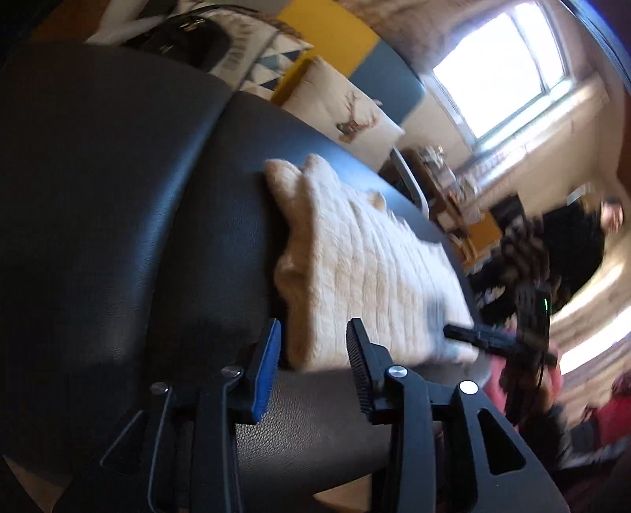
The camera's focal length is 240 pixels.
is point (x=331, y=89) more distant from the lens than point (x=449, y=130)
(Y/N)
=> N
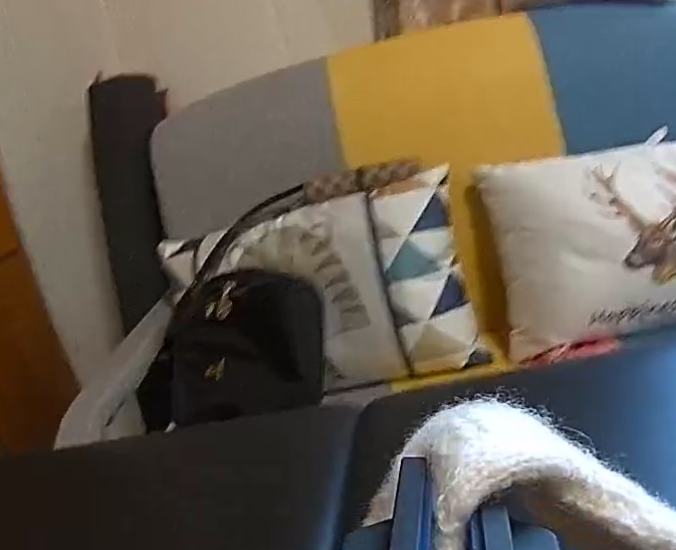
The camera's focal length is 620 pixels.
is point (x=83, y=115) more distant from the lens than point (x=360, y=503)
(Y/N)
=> Y
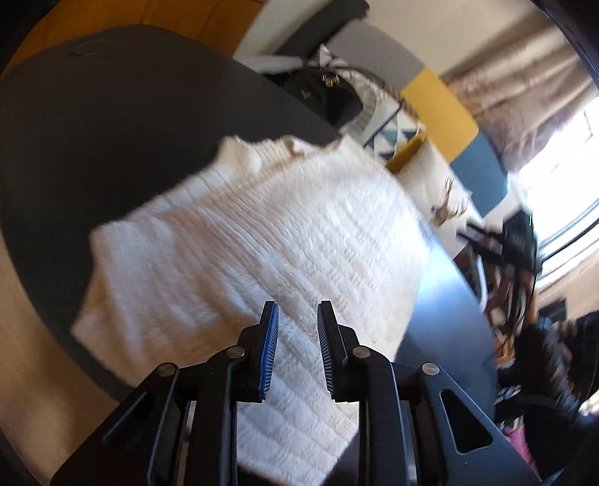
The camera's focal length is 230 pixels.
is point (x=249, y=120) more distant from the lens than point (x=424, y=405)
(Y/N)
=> Y
